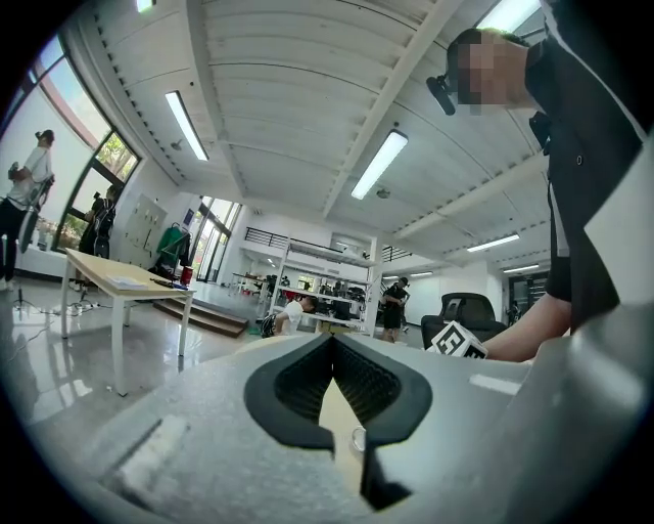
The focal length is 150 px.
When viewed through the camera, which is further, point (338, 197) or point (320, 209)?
point (320, 209)

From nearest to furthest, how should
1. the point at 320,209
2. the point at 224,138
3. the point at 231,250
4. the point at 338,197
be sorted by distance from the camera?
1. the point at 224,138
2. the point at 338,197
3. the point at 320,209
4. the point at 231,250

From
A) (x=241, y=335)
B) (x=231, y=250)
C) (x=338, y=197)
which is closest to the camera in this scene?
(x=241, y=335)

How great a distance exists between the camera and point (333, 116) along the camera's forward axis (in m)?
1.35

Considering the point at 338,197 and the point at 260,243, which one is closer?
the point at 338,197

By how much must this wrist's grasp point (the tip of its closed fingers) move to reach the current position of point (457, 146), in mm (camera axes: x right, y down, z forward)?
(1492, -1332, 1149)

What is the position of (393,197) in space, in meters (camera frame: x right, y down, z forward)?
(1.129, -1.029, 2.485)

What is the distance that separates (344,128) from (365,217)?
2102 millimetres

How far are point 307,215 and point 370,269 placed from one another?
1891mm

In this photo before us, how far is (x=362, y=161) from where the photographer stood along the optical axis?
6.333ft

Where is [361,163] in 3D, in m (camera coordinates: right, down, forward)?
(0.450, -1.311, 1.968)

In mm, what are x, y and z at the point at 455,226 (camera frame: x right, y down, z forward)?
(2706, -625, 2743)

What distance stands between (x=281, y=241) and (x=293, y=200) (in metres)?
2.36

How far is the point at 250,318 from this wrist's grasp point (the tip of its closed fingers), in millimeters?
3458

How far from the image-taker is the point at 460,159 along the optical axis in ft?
4.56

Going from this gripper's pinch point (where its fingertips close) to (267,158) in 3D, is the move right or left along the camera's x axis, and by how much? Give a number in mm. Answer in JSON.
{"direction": "left", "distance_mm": 999}

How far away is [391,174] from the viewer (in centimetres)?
203.5

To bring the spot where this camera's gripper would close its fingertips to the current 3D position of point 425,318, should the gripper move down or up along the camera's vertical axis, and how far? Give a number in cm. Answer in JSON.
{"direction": "down", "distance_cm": 32.2}

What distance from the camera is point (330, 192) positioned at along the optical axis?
275.1cm

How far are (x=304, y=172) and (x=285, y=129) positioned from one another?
0.80 m

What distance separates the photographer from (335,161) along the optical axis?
2010mm

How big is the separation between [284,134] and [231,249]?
455.1 centimetres

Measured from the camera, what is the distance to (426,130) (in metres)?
1.23

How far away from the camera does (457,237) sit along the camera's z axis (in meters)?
3.13

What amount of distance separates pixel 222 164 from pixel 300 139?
1718 mm

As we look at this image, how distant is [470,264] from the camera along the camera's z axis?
373.3 cm

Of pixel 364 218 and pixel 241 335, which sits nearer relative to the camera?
pixel 241 335
